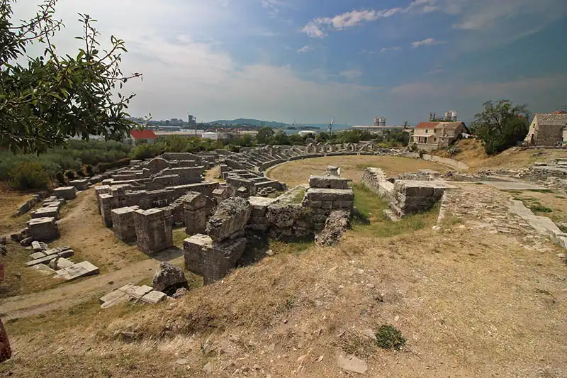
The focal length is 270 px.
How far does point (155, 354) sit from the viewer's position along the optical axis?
145 inches

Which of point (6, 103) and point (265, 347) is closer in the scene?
point (6, 103)

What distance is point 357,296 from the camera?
3.91 meters

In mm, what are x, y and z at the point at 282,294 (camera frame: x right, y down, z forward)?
(-17, 1657, 4246)

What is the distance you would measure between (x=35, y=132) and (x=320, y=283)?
163 inches

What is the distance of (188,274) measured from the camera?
7703mm

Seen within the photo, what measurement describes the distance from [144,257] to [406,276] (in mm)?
8894

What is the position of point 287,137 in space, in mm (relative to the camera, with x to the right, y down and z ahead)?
(845, -11062, 58656)

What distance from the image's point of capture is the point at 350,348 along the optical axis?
121 inches

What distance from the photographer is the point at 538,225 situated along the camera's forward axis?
5848 mm

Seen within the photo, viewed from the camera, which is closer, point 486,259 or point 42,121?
point 42,121

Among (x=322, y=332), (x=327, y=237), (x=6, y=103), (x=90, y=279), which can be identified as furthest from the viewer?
(x=90, y=279)

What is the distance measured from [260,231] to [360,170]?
23.5 m

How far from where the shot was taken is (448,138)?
4166 centimetres

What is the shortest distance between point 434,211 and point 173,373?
7.42 m

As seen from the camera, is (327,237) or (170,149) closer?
(327,237)

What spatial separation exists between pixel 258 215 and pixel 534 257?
569cm

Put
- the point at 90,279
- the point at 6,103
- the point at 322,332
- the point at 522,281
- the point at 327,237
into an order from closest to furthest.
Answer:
the point at 6,103
the point at 322,332
the point at 522,281
the point at 327,237
the point at 90,279

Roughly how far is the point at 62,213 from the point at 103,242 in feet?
18.0

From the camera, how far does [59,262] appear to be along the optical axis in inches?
349

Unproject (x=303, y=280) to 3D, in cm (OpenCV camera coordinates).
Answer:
(34, 153, 453)

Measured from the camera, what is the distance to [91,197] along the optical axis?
56.1 ft

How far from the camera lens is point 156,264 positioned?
917cm
